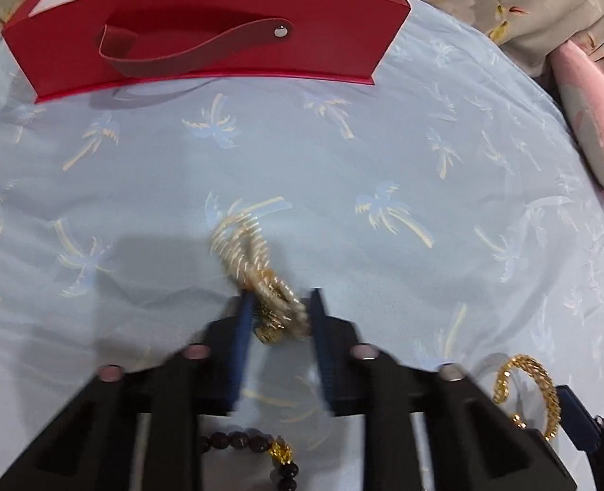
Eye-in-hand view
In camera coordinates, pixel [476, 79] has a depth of 12.0 inches.
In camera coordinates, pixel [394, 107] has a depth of 9.0 inches.
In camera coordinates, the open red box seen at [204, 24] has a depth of 6.0 inches.
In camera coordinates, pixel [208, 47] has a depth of 6.0 inches.
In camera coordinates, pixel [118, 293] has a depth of 4.6 inches.
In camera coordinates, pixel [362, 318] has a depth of 5.4 inches.
